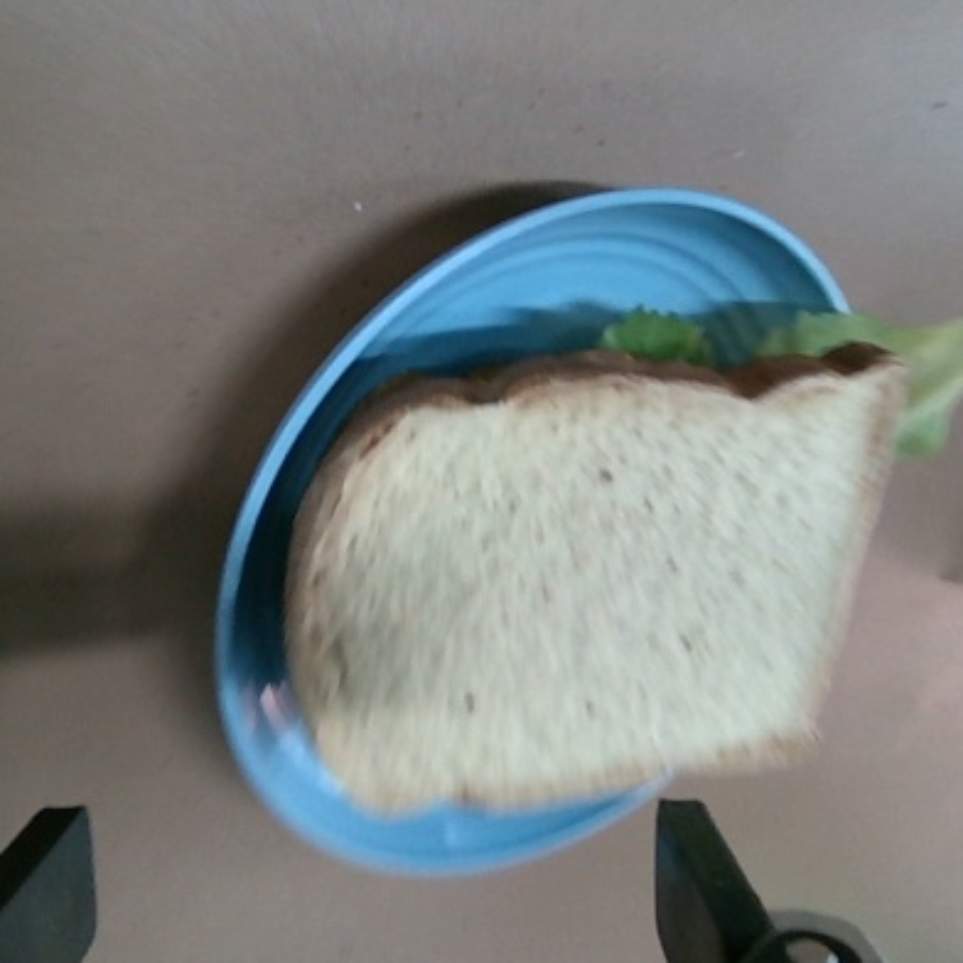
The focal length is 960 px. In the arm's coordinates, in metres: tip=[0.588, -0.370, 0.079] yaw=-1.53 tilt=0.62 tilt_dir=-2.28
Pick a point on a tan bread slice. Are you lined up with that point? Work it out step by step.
Tan bread slice: at (571, 583)
Where the gripper would land if lowered vertically: (255, 613)
Gap right in the image ~ 0.063 m
Gap up in the image ~ 0.007 m
Image right, in the arm's axes = (cos(yaw), sin(yaw)) = (cos(-1.53), sin(-1.53)) = (0.041, -0.999)
Image up, in the arm's axes = (-sin(yaw), cos(yaw)) = (0.999, 0.041)
Move = gap right * image right + gap up * image up = 0.063 * (0.041, -0.999) + 0.007 * (0.999, 0.041) = (0.010, -0.063) m
Goal = tip + move = (0.588, -0.370) + (0.010, -0.063) = (0.598, -0.433) m
Distance to move = sqrt(0.010**2 + (-0.063)**2) = 0.064 m
Lined up (within 0.02 m)? 0.064 >= 0.02, so no
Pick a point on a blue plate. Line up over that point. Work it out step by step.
Blue plate: at (544, 281)
Where the gripper would land if lowered vertically: (255, 613)
Gap right in the image ~ 0.082 m
Gap up in the image ~ 0.063 m
Image right, in the arm's axes = (cos(yaw), sin(yaw)) = (cos(-1.53), sin(-1.53)) = (0.041, -0.999)
Image up, in the arm's axes = (-sin(yaw), cos(yaw)) = (0.999, 0.041)
Move = gap right * image right + gap up * image up = 0.082 * (0.041, -0.999) + 0.063 * (0.999, 0.041) = (0.066, -0.079) m
Goal = tip + move = (0.588, -0.370) + (0.066, -0.079) = (0.654, -0.449) m
Distance to move = sqrt(0.066**2 + (-0.079)**2) = 0.103 m
Lined up before the move (within 0.02 m)? 0.103 >= 0.02, so no
